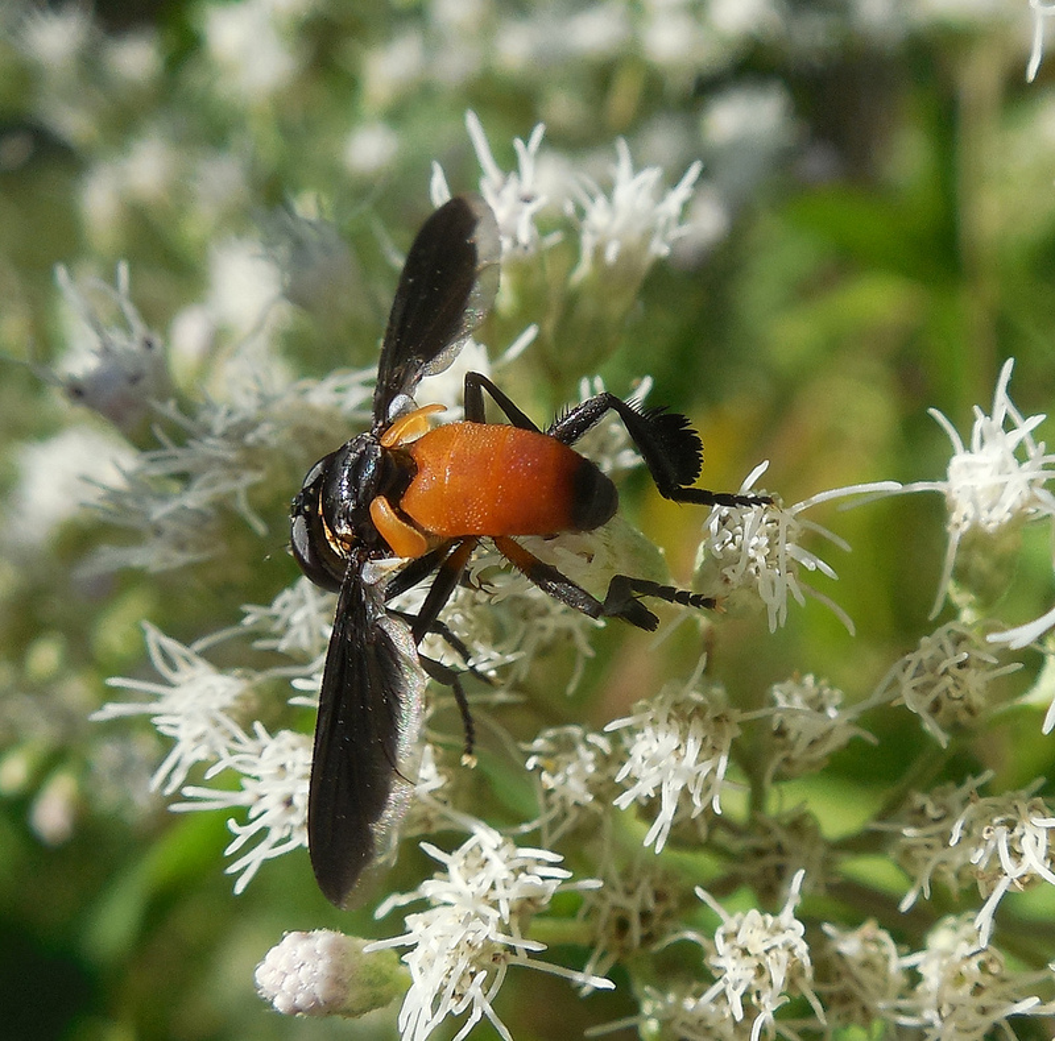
how big is the feather-legged fly @ <445, 527> lengthwise
16mm
What distance separates the feather-legged fly @ <445, 527> from the camera?
41mm
